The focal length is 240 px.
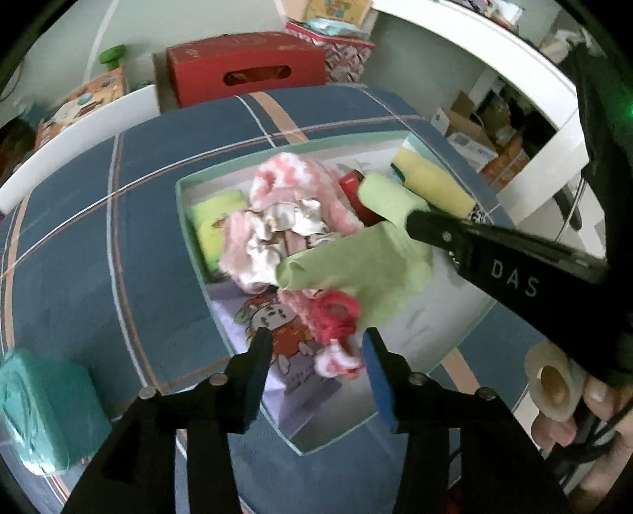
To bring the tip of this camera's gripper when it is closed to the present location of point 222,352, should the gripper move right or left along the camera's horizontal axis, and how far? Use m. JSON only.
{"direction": "left", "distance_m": 0.067}

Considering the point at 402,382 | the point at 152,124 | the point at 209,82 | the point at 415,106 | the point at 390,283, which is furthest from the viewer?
the point at 415,106

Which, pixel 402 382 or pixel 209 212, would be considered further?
pixel 209 212

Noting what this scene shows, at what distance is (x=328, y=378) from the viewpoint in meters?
0.16

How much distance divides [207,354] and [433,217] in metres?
0.18

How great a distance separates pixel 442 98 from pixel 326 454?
1701 mm

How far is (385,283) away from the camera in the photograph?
0.532ft

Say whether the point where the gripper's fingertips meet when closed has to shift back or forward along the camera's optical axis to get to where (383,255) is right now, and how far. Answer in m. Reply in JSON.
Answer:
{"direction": "forward", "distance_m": 0.031}

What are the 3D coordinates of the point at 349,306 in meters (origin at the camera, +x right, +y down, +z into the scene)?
(0.021, 0.021, 0.148)

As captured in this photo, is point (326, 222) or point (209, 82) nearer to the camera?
point (326, 222)

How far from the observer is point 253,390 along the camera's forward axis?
80 millimetres

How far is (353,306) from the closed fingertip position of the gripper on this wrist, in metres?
0.03

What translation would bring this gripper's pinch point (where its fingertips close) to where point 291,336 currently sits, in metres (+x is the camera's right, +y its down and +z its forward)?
(-0.015, 0.006, 0.018)

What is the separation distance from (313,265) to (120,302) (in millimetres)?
165

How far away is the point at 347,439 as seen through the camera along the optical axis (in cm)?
15.3

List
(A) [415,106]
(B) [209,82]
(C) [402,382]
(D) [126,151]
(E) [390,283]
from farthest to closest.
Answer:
(A) [415,106]
(B) [209,82]
(D) [126,151]
(E) [390,283]
(C) [402,382]

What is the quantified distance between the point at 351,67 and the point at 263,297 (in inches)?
27.54

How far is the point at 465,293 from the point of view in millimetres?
225

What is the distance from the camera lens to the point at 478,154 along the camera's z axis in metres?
0.54

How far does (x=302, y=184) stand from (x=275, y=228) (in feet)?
0.17

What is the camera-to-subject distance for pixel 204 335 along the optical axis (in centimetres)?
16.3

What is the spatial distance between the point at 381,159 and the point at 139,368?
1.100 ft

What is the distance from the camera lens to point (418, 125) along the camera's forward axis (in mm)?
347

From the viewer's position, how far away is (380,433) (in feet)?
0.52

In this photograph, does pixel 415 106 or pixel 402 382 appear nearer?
pixel 402 382

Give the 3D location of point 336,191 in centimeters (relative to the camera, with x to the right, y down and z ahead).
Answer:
(1.6, -6.1, 17.9)

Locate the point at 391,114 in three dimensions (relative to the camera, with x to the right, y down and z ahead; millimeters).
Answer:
(133, -273, 343)
